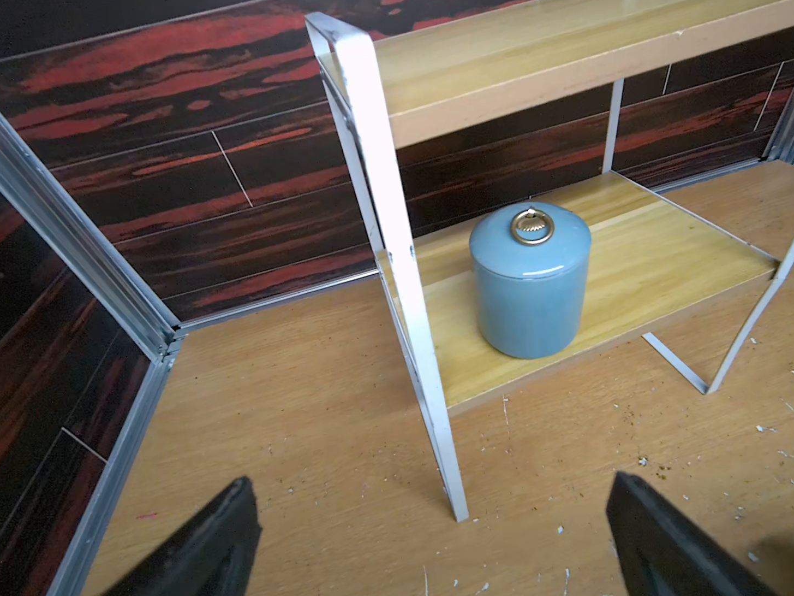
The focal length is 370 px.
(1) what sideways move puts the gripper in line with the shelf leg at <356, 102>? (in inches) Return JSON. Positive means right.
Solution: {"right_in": -0.9}
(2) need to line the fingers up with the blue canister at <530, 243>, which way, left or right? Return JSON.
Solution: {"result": "right"}
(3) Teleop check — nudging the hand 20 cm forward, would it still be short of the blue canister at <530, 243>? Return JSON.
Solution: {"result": false}
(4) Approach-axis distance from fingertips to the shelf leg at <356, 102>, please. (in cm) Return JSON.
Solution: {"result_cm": 7.1}
